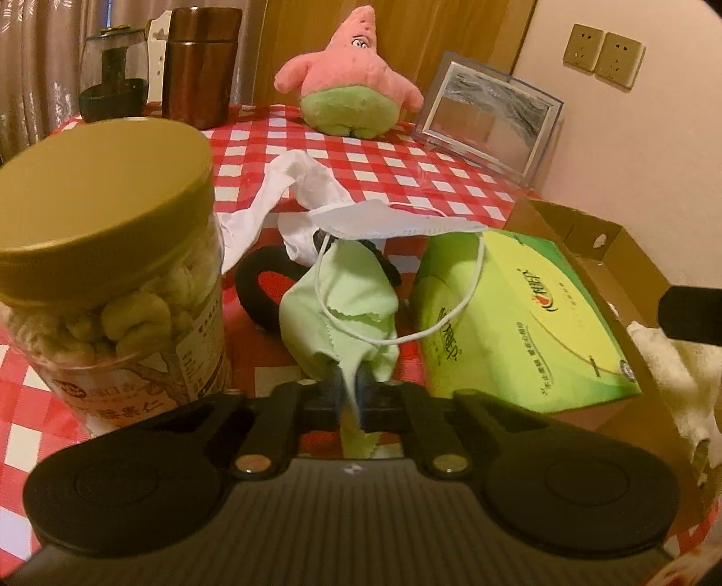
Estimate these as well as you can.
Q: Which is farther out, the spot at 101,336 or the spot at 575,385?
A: The spot at 575,385
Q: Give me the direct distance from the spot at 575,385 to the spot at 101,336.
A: 0.170 meters
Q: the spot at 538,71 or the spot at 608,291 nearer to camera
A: The spot at 608,291
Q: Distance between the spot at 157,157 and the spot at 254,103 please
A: 0.555 meters
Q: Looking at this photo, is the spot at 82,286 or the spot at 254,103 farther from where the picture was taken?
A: The spot at 254,103
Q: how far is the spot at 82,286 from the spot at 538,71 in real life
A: 0.717 meters
